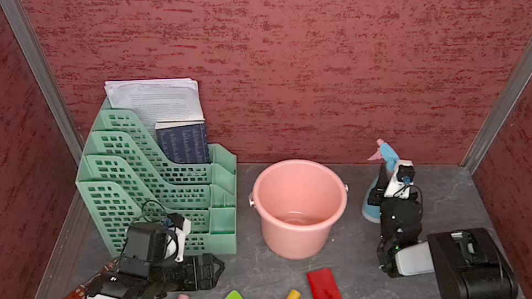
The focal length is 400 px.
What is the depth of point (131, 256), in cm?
64.1
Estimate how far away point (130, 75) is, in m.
1.027
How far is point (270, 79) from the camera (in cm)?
103.4
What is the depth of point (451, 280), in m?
0.605
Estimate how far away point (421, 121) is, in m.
1.138
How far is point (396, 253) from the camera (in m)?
0.819
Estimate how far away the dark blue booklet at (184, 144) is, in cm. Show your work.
Physical span ~ 12.9 cm
Opposite edges: (160, 147), (207, 142)
Apparent span = sqrt((207 - 160)**2 + (147 - 142)**2) = 47 px
Distance = focal length * physical span / apparent span = 400 * 12.9 / 47 = 109.8 cm
